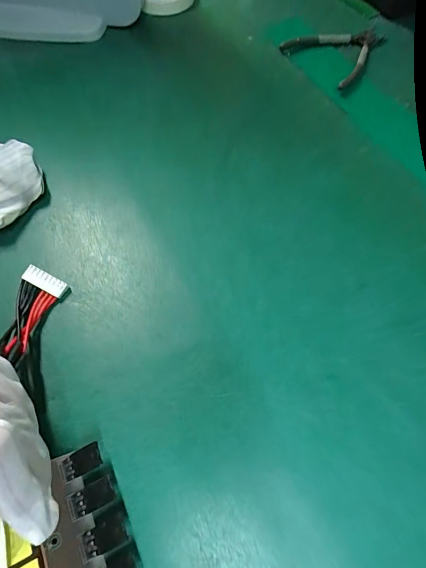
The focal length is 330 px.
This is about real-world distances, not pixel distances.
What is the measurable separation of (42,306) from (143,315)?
0.273 ft

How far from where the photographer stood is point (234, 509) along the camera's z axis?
0.762 ft

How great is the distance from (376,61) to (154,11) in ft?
1.003

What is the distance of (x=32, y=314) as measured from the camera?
0.275 meters

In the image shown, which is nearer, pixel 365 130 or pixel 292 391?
pixel 292 391

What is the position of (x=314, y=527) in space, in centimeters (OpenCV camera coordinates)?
(6.9, 16.5, 22.7)

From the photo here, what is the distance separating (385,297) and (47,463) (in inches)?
11.39

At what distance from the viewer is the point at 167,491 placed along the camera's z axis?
0.235 m

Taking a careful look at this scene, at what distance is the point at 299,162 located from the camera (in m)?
0.373

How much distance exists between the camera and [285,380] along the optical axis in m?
0.273

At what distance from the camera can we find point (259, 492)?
238mm

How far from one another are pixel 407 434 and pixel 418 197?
23.5 centimetres

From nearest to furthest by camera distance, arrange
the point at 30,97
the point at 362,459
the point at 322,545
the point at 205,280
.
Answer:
the point at 322,545, the point at 362,459, the point at 205,280, the point at 30,97

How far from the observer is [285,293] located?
306 millimetres

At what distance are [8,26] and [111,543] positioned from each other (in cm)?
55.2

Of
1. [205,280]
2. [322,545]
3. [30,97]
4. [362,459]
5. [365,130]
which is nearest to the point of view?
[322,545]

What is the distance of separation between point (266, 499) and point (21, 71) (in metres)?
0.601

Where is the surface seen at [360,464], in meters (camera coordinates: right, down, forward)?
(0.107, 0.132, 0.244)

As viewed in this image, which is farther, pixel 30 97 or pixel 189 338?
pixel 30 97

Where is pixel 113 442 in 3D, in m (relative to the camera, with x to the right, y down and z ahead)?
(-0.073, 0.116, 0.245)

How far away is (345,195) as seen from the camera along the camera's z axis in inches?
14.02

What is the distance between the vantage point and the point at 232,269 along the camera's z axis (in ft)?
1.008

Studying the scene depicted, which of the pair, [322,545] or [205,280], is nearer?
[322,545]
